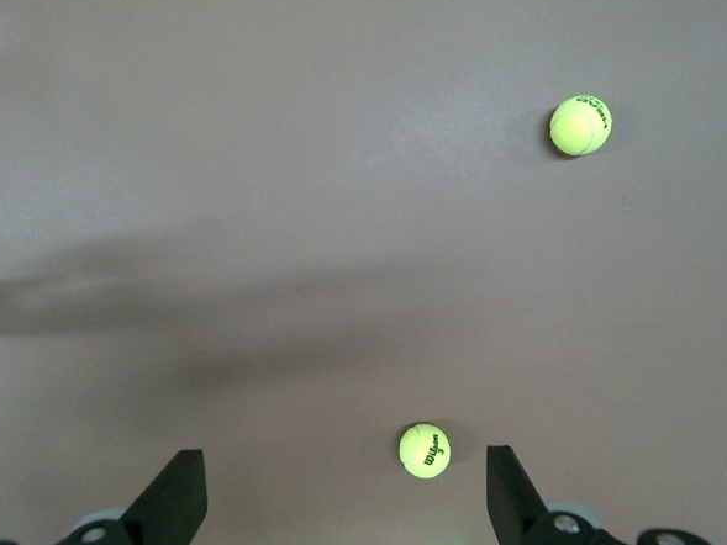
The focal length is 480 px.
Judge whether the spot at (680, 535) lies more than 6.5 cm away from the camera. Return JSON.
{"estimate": true}

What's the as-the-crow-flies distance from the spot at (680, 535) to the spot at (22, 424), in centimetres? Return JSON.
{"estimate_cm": 85.2}

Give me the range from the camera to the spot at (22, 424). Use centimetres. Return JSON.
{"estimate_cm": 70.8}

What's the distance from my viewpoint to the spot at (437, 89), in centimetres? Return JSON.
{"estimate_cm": 58.7}

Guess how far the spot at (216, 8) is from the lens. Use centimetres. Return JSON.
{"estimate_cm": 59.0}

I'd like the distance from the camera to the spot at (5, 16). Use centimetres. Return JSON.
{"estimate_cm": 61.1}

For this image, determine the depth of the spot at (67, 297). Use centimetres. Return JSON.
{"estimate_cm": 66.9}

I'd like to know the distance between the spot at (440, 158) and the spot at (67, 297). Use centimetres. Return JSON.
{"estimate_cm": 54.2}

